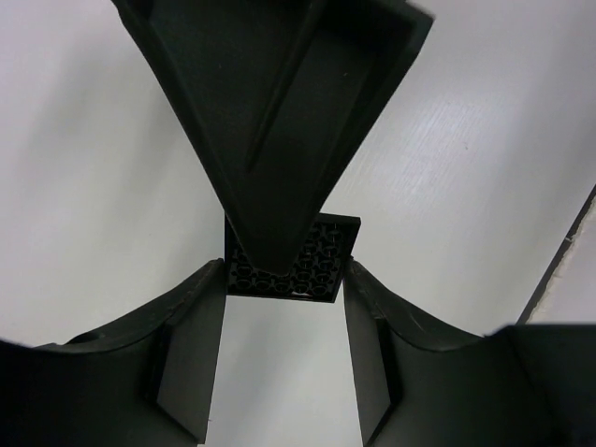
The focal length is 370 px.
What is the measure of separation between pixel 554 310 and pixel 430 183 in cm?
16.6

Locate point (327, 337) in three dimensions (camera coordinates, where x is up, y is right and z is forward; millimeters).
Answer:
(-94, 24, 303)

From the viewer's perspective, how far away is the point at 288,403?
1.005ft

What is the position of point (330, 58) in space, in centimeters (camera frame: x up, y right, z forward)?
(3.9, 0.8, 8.7)

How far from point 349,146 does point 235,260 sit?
7.0 centimetres

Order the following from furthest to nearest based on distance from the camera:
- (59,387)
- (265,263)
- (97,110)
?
(97,110)
(265,263)
(59,387)

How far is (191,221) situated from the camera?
0.278 metres

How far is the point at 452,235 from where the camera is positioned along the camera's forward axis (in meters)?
0.306

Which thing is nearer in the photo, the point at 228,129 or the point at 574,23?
the point at 228,129

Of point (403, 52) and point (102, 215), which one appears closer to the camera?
point (403, 52)

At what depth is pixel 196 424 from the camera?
104 mm

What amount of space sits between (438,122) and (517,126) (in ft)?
0.234

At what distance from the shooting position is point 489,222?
309mm

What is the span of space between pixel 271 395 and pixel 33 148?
0.854 ft

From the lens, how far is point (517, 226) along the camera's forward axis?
313 millimetres

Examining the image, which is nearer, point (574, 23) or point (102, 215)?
point (102, 215)

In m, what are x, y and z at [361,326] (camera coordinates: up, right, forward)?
(-0.029, 0.018, 0.104)

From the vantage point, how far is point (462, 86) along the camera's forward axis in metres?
0.292

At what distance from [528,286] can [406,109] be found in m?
0.191

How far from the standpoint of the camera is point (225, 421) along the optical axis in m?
0.302

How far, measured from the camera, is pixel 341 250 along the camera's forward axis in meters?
0.139

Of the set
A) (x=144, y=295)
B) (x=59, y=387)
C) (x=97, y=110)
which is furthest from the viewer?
(x=144, y=295)

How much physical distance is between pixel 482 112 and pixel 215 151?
0.904 feet
